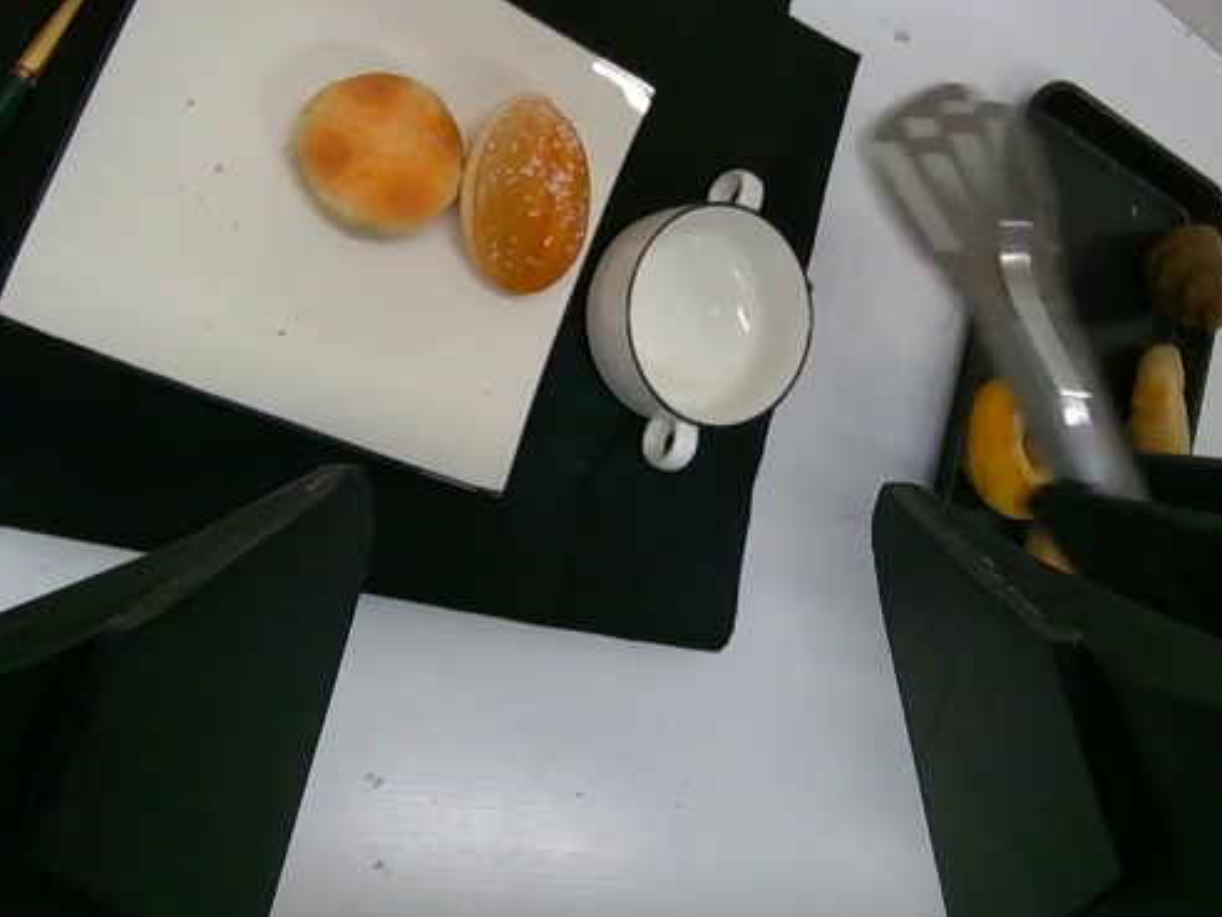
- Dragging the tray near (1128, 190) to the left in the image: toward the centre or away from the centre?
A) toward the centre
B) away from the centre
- A
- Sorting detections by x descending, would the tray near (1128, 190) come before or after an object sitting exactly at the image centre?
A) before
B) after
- A
